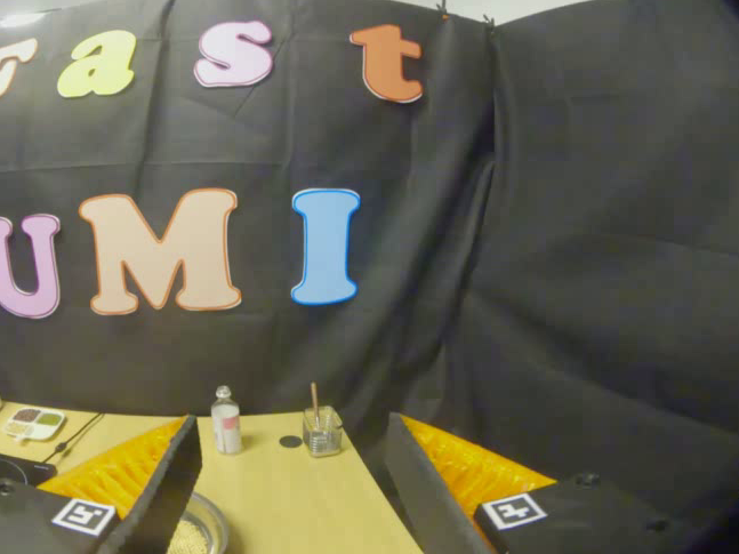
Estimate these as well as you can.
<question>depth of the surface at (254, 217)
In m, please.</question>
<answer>Estimated at 0.810 m.</answer>
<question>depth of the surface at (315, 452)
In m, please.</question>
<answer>Estimated at 0.747 m.</answer>
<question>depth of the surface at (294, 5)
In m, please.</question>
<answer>Estimated at 0.717 m.</answer>
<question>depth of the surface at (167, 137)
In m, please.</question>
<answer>Estimated at 0.700 m.</answer>
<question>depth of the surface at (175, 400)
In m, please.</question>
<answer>Estimated at 0.836 m.</answer>
